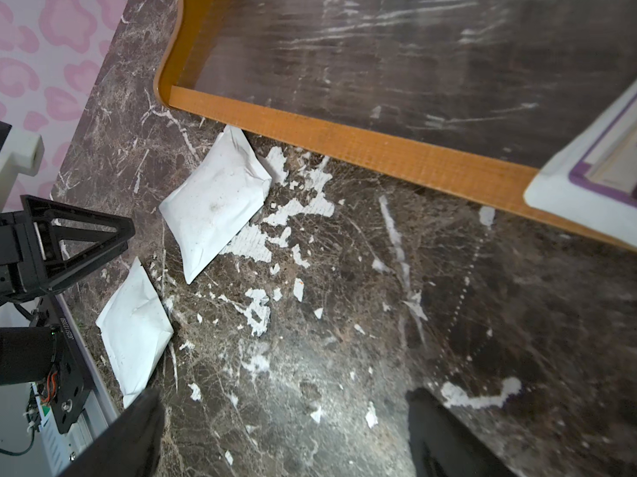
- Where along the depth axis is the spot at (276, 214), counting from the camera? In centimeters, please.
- 23 cm
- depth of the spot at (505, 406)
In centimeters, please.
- 15 cm
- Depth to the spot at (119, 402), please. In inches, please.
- 11 in
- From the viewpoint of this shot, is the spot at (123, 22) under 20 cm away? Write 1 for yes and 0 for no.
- 0
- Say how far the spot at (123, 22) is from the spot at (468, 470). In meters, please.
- 0.67 m
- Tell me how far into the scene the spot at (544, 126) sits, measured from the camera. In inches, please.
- 6 in
